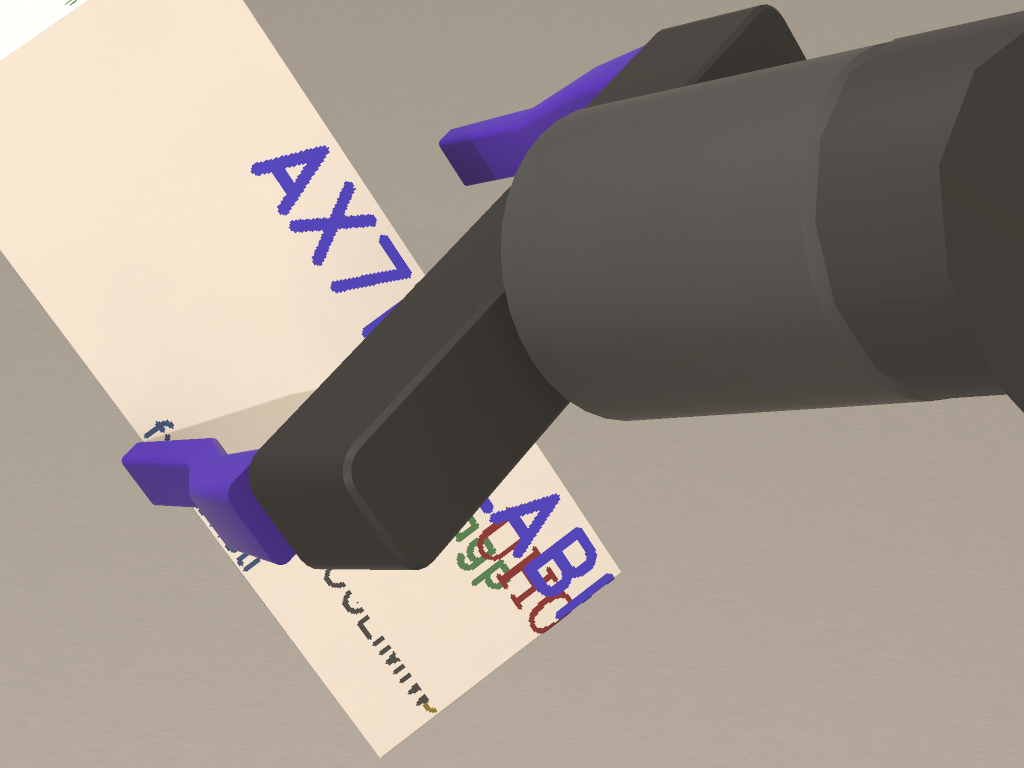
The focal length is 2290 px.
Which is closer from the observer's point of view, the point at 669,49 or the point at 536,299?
the point at 536,299

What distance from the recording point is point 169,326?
0.453 metres

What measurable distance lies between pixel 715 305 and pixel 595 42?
7.124 feet

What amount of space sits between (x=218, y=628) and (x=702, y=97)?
56.91 inches

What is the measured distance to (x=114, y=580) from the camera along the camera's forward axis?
1.824m

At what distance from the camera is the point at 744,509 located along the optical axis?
1.879 m

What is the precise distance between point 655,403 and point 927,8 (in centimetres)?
224.2

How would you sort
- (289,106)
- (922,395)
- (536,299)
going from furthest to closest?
(289,106) > (536,299) > (922,395)

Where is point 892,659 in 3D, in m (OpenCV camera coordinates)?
(0.289, 0.210, 1.738)

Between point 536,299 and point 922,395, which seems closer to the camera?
point 922,395

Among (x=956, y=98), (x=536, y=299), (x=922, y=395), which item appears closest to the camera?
(x=956, y=98)

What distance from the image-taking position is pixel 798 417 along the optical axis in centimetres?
197.4

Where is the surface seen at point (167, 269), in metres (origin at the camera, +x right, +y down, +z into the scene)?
(-0.068, -0.023, 0.450)

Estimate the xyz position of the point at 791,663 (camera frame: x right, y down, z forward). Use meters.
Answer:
(0.212, 0.212, 1.736)

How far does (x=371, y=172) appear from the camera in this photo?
2299 millimetres

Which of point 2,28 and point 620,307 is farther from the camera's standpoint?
point 2,28

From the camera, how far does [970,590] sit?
5.896ft

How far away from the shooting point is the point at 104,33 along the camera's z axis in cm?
43.5

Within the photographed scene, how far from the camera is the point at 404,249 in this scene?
46.6 cm

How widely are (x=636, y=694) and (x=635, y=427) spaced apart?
32.0 centimetres

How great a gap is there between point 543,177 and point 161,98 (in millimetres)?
90

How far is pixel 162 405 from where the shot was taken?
45.6 centimetres

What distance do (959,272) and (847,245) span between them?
28 mm
